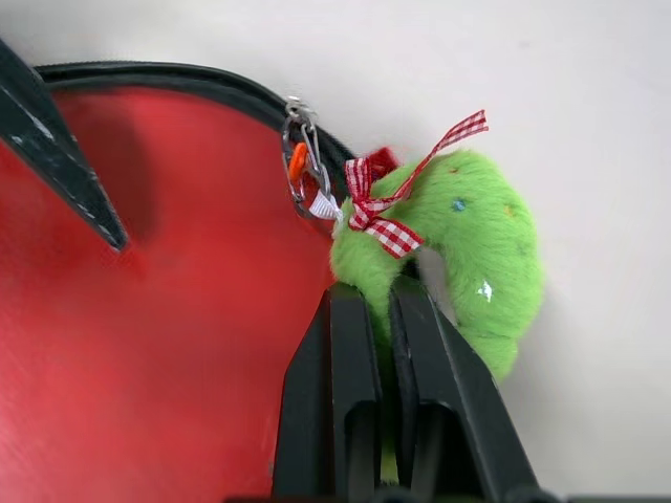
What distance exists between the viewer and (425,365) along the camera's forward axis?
66mm

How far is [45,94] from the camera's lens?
0.101 meters

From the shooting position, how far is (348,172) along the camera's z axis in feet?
0.334

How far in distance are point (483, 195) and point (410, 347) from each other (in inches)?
1.73

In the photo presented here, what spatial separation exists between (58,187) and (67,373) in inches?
1.88

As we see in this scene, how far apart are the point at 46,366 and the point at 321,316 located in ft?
0.255

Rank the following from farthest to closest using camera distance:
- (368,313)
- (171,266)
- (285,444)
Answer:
1. (171,266)
2. (368,313)
3. (285,444)

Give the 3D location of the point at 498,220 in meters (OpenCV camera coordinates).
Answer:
(0.038, -0.007, 0.094)

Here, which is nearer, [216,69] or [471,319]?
[471,319]

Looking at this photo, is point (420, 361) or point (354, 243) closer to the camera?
point (420, 361)

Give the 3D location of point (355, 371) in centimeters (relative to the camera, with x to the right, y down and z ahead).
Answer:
(0.4, 1.9, 6.6)

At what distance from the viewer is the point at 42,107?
0.098 m

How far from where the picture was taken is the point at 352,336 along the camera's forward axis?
7.1 centimetres

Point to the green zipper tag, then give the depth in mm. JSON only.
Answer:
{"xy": [462, 253], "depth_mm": 95}

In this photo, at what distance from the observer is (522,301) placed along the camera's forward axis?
3.67 inches

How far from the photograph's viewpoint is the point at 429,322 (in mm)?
75

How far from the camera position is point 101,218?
0.340 feet

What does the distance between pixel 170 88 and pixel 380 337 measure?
0.336 ft
